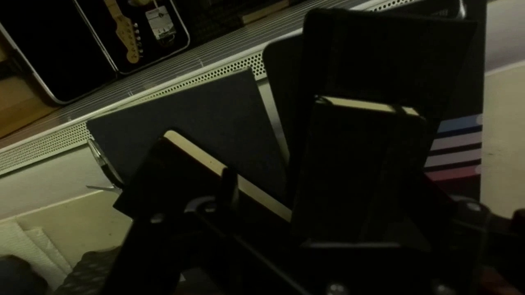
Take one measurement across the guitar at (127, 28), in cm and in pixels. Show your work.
True span ≈ 9.1 cm
Edges: (116, 33), (137, 25)
Span in the image = √((137 - 116)² + (33 - 25)²) = 22 px
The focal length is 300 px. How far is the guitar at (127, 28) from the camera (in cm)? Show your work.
Depth = focal length · true span / span in the image = 300 · 9.1 / 22 = 124.1 cm
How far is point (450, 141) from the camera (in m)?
0.208
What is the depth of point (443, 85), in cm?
17.8
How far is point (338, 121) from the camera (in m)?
0.180
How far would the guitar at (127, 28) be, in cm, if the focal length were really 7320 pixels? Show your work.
Depth = focal length · true span / span in the image = 7320 · 9.1 / 22 = 3027.8 cm
